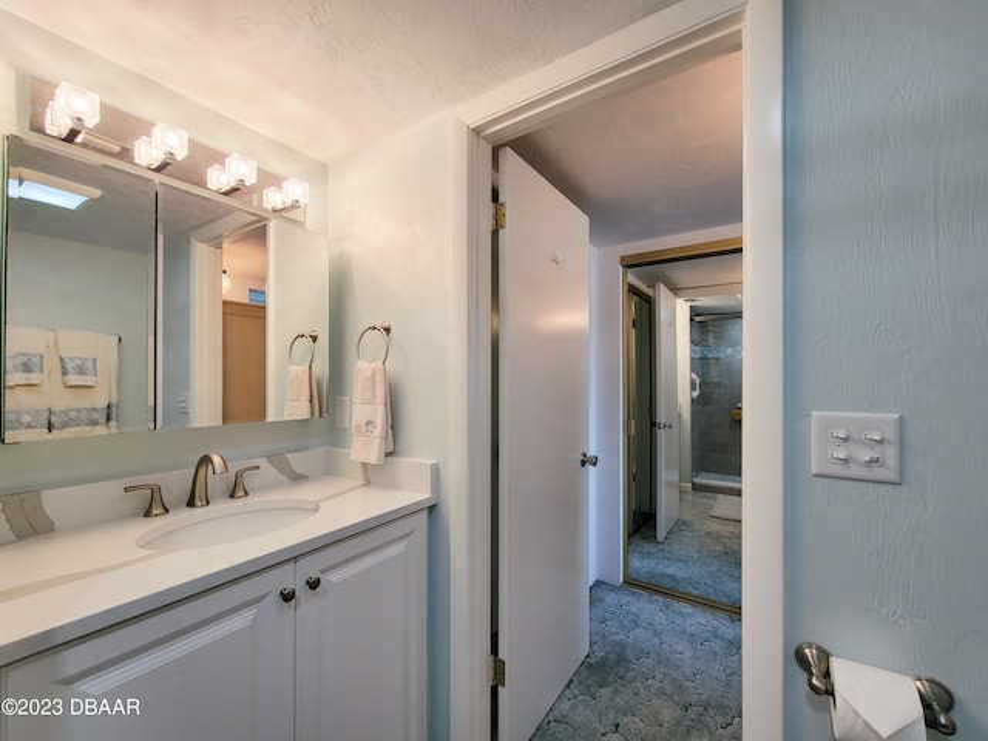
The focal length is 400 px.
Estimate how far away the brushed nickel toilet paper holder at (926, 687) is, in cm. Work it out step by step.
Endpoints: (797, 664), (953, 710)
True size ≈ 27.3 cm
Size in pixels = √((953 − 797)² + (710 − 664)²) = 163 px
Distance from the camera = focal length × true size / size in pixels = 400 × 27.3 / 163 = 67.0 cm
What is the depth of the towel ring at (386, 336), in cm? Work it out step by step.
Endpoints: (384, 322), (384, 365)
True size ≈ 15.2 cm
Size in pixels = 365 − 322 = 43 px
Distance from the camera = focal length × true size / size in pixels = 400 × 15.2 / 43 = 141.4 cm
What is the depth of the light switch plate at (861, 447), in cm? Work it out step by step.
Endpoints: (810, 447), (900, 447)
True size ≈ 16.3 cm
Size in pixels = 900 − 810 = 90 px
Distance from the camera = focal length × true size / size in pixels = 400 × 16.3 / 90 = 72.4 cm
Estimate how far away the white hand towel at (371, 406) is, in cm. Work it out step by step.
Endpoints: (372, 362), (371, 464)
True size ≈ 34.3 cm
Size in pixels = √((372 − 371)² + (464 − 362)²) = 102 px
Distance from the camera = focal length × true size / size in pixels = 400 × 34.3 / 102 = 134.5 cm
